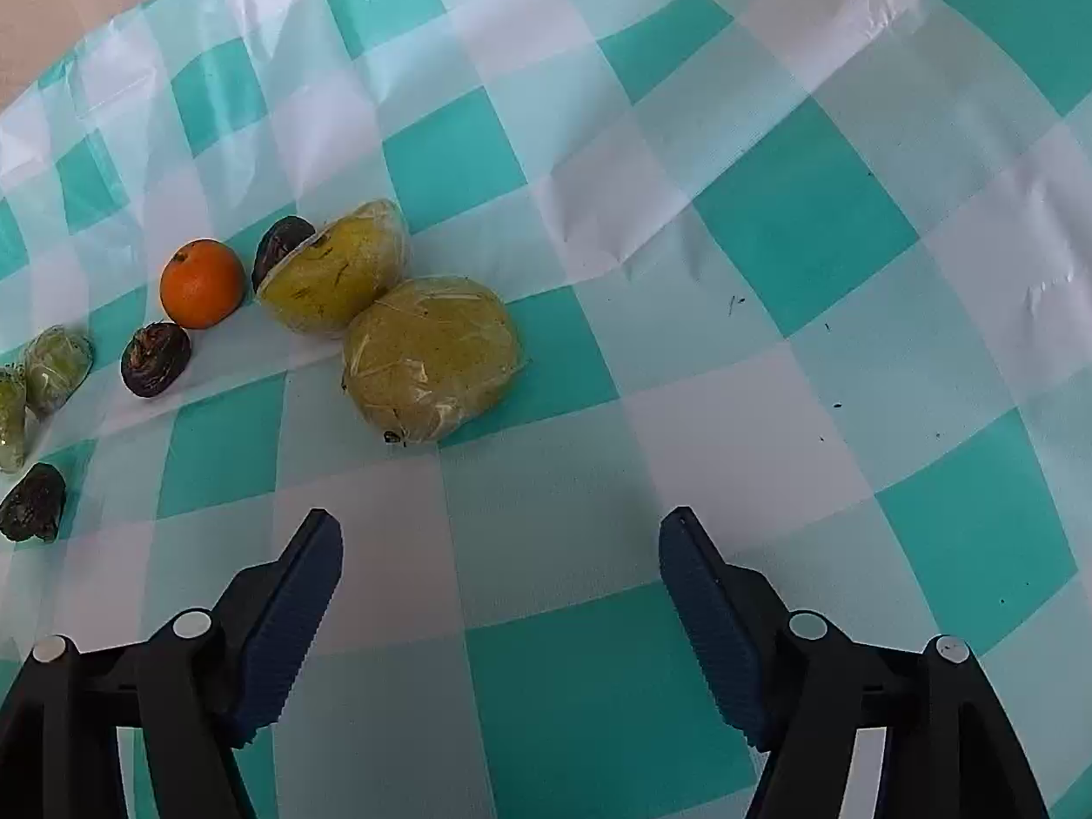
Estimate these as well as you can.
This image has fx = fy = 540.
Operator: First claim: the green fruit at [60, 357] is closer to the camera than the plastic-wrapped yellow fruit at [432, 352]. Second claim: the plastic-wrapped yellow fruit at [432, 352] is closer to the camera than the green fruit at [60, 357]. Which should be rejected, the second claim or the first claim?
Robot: the first claim
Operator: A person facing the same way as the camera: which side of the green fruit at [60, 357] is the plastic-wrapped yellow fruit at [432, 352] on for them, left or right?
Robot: right
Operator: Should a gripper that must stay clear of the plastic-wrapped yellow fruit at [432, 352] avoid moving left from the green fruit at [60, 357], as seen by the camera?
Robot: no
